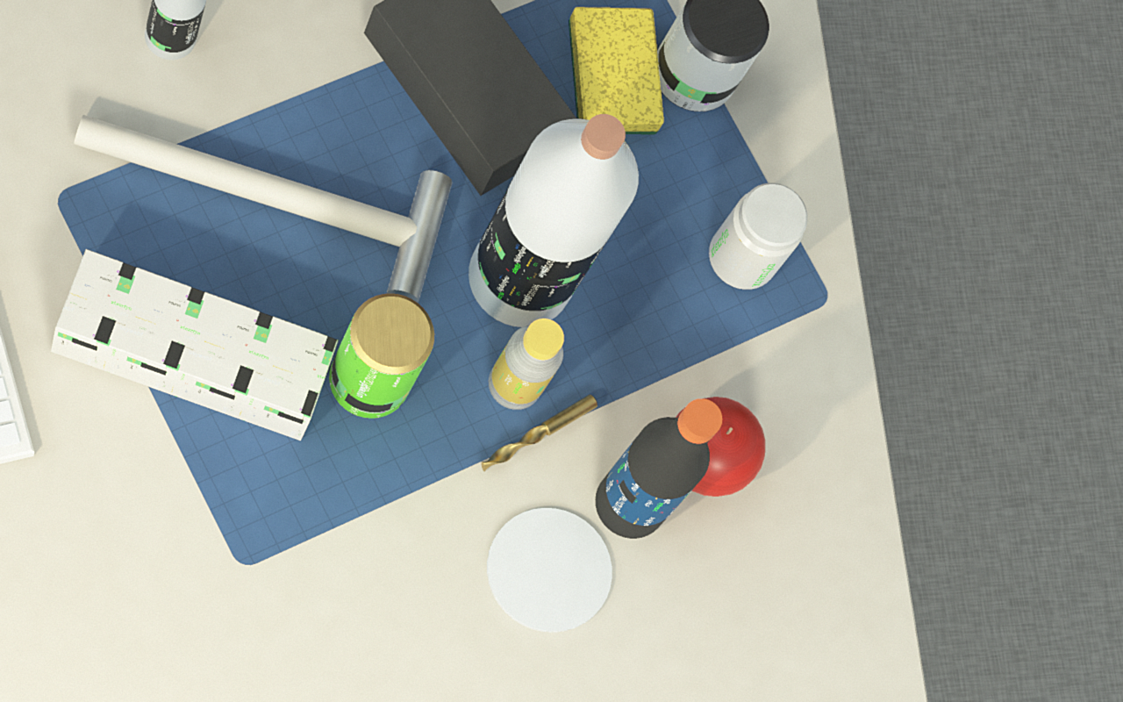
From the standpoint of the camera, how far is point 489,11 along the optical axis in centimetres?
263.9

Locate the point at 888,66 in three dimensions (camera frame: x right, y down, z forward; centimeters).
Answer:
(36.5, -31.8, 355.5)

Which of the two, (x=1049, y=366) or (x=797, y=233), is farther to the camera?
(x=1049, y=366)

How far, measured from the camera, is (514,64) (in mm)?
2629

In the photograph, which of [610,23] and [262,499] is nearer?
[262,499]

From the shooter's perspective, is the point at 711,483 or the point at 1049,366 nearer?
the point at 711,483

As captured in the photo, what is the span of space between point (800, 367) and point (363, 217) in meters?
0.387

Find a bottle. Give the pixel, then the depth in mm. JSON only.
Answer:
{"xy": [527, 364], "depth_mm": 2505}

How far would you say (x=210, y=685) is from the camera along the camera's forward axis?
246.4 cm

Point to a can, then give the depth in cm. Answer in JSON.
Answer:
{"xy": [711, 51], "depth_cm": 261.0}

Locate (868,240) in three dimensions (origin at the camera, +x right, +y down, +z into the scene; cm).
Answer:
(33.6, -12.0, 348.0)

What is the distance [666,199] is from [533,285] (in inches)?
8.08

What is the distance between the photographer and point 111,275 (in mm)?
2491

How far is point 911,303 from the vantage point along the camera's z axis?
346.7 cm

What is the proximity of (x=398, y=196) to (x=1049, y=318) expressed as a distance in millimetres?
1101

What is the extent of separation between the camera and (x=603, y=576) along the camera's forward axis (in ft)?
8.390

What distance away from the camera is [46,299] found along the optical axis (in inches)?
99.87

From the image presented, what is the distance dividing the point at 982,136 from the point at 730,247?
1.008 metres

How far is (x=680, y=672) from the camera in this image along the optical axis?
2549 millimetres
